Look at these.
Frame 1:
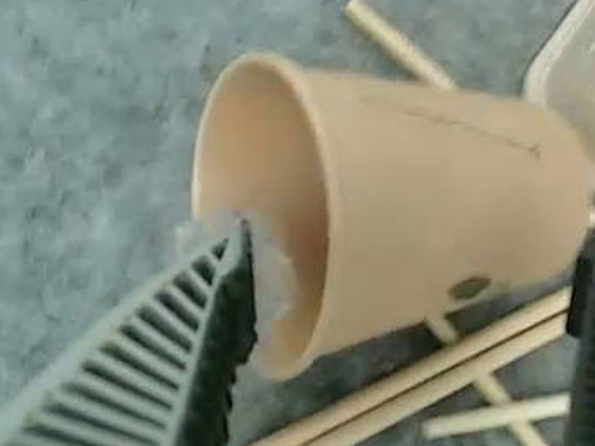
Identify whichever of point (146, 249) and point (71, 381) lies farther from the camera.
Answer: Point (146, 249) is more distant.
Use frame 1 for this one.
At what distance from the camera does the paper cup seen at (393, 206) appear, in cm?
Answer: That's 15.3cm.
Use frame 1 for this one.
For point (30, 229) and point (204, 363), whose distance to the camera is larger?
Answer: Point (30, 229), I'd say.
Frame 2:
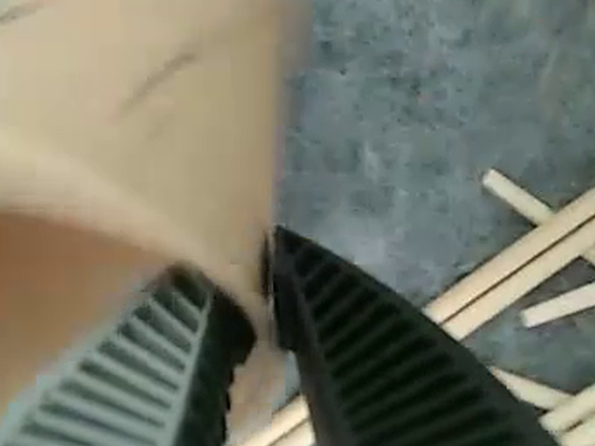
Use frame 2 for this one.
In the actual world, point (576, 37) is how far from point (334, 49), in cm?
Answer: Straight line: 6.3cm.
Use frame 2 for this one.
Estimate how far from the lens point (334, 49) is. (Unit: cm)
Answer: 18.9cm, roughly.
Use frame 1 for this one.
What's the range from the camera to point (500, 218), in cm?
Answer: Depth: 17.5cm.
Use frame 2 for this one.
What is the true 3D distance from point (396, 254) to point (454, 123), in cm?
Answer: About 3.6cm, straight-line.
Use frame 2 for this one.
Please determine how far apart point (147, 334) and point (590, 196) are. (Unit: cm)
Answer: Close to 13.3cm.
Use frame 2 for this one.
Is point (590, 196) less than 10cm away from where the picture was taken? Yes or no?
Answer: No
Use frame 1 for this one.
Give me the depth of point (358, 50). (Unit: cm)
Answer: It's about 23.1cm away.
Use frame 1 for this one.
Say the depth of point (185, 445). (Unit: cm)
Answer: The depth is 9.3cm.
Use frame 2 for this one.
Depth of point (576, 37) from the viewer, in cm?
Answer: Roughly 19.4cm.
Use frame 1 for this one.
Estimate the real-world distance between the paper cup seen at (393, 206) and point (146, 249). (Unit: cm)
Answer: Straight line: 7.7cm.
